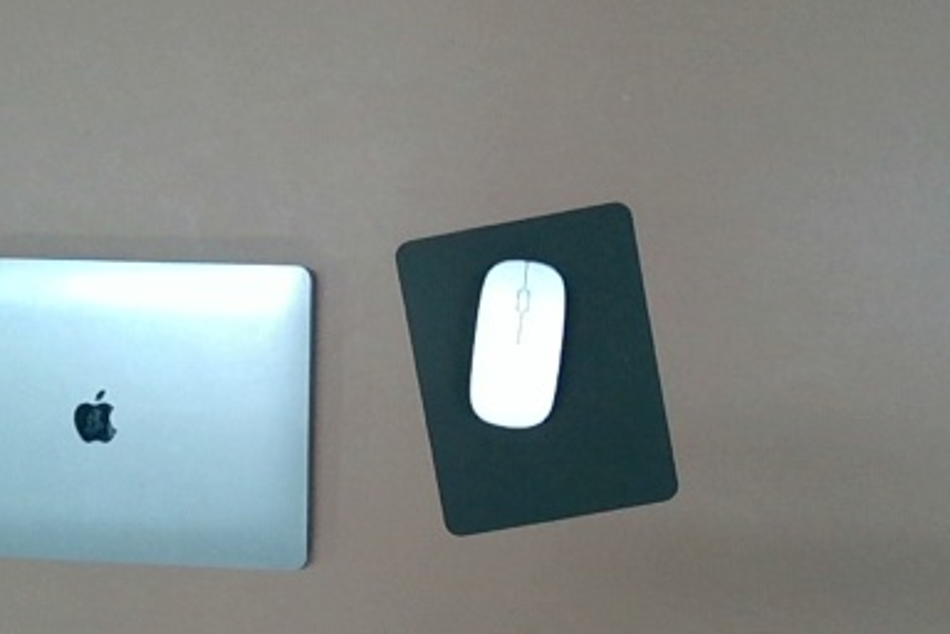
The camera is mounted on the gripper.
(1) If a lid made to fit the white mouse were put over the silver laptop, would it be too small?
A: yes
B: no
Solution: A
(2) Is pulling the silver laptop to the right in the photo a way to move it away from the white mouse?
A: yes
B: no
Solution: B
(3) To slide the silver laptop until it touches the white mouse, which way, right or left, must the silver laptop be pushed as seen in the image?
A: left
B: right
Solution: B
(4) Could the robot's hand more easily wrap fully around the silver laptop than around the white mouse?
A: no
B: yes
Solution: A
